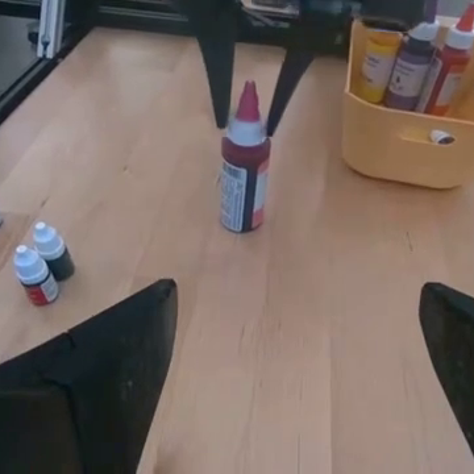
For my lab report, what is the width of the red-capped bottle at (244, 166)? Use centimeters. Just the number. 3.3
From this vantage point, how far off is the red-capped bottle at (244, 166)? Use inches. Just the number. 11.8
